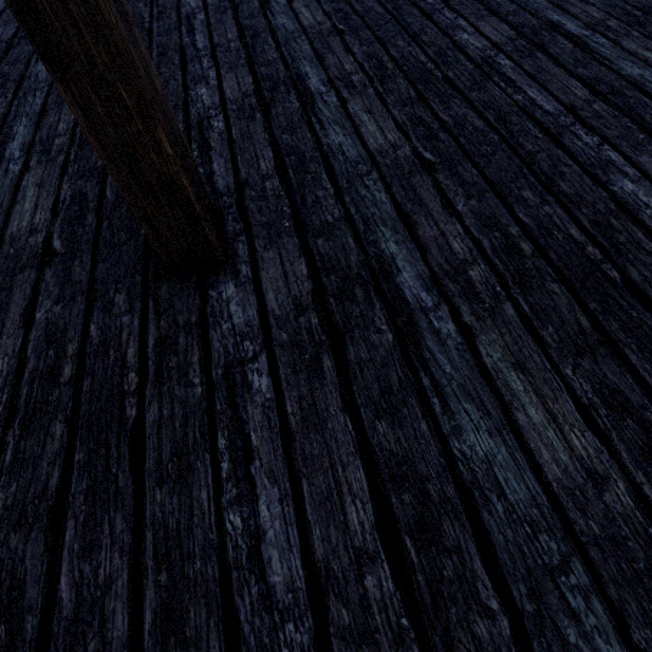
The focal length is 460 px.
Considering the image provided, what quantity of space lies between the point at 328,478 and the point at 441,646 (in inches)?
21.8

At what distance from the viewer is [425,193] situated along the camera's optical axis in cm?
232

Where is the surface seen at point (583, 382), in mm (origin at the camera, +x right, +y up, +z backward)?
(927, -203, -1562)

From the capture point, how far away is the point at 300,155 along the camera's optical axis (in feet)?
8.78

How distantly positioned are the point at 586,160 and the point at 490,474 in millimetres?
1824

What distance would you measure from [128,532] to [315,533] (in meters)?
0.59

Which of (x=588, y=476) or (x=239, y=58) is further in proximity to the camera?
(x=239, y=58)

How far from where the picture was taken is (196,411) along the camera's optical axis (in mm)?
1754

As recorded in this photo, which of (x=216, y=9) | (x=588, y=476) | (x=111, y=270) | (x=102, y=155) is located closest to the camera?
(x=588, y=476)

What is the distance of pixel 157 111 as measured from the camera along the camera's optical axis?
1.64 m

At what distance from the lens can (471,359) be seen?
169 cm

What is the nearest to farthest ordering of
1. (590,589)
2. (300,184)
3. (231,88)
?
(590,589) < (300,184) < (231,88)

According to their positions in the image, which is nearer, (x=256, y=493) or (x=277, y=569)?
(x=277, y=569)

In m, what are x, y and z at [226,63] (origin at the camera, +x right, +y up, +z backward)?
(-0.74, 2.01, -3.57)

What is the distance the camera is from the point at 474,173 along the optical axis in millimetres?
2361

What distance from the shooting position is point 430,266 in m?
2.03

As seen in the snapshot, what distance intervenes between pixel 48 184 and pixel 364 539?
106 inches

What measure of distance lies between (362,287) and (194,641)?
133 centimetres

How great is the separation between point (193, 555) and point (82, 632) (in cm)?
33

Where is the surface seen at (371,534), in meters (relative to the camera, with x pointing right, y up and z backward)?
(0.14, -0.63, -1.39)

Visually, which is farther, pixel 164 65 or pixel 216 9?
pixel 216 9

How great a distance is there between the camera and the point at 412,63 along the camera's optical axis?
3199 mm

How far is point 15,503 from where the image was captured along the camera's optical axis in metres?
1.66
